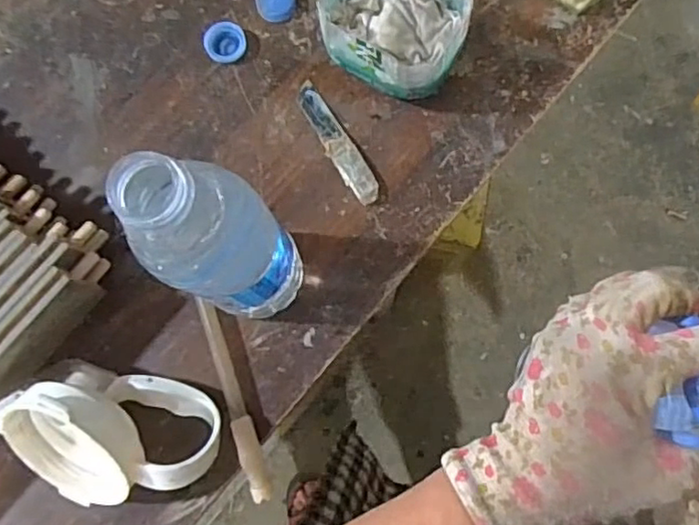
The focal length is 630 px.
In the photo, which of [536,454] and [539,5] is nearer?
[536,454]

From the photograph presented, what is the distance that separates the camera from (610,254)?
4.059ft

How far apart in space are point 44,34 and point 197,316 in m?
0.26

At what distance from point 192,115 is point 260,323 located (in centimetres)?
16.6

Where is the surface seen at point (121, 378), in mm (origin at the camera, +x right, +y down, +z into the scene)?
(-145, 72, 423)

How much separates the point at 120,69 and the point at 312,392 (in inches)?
31.47

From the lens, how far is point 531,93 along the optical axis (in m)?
0.47

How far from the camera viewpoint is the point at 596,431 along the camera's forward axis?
10.64 inches

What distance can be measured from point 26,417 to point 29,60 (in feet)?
0.88

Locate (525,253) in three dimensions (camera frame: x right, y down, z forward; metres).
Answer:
(0.358, -0.020, 1.245)

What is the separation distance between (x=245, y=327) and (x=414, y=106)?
206 mm

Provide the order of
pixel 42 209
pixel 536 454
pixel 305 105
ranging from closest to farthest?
pixel 536 454 < pixel 42 209 < pixel 305 105

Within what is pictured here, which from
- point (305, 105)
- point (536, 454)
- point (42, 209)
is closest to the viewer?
point (536, 454)

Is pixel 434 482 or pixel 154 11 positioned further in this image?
pixel 154 11

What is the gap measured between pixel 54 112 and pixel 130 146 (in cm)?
6.3

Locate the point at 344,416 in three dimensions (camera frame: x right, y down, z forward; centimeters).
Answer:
(-0.6, 28.4, 121.1)

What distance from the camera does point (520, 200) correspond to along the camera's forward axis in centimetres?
126.2

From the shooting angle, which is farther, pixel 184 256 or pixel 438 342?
pixel 438 342

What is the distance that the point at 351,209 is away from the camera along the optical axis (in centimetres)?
45.7

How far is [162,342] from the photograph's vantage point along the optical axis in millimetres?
447

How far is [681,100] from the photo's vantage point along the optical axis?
49.93 inches

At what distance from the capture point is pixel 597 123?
128.8 cm

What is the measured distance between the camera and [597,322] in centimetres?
28.8
